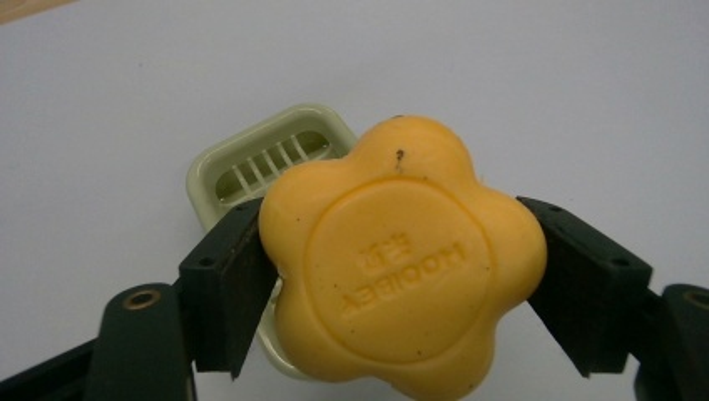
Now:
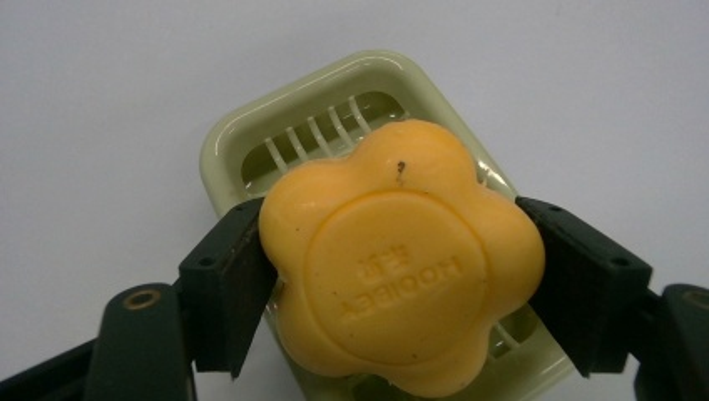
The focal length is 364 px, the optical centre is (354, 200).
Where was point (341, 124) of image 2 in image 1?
[288, 155]
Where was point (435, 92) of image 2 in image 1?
[347, 129]
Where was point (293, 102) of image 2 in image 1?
[250, 141]
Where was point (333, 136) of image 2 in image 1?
[282, 164]
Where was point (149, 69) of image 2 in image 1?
[151, 122]
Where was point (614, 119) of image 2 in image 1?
[490, 142]
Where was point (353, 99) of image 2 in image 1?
[294, 137]
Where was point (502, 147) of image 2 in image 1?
hidden
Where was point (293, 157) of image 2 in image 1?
[254, 180]
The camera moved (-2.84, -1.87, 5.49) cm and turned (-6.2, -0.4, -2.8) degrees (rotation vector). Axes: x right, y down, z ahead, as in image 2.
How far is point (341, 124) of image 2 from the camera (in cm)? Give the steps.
Match in image 1: (288, 155)
Lens distortion: small
With the camera's turn undone = (288, 155) rotated by (6.2, 0.4, 2.8) degrees = (293, 111)
Disparity in x = 293 - 341 = -48 px
Pixels from centre = 293 - 354 = -61 px
Depth = (focal length * move right - pixels from centre * move ahead) / disparity = (364 * (-2.84) - (-61) * 5.49) / (-48) = (-1033.76 - (-334.89)) / (-48) = -698.87 / (-48) = 14.6 cm
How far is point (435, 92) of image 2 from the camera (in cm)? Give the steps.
Match in image 1: (347, 129)
Lens distortion: small
With the camera's turn undone = (347, 129) rotated by (6.2, 0.4, 2.8) degrees = (354, 87)
Disparity in x = 354 - 435 = -81 px
Pixels from centre = 354 - 354 = 0 px
Depth = (focal length * move right - pixels from centre * move ahead) / disparity = (364 * (-2.84) - 0 * 5.49) / (-81) = (-1033.76 - 0) / (-81) = -1033.76 / (-81) = 12.8 cm
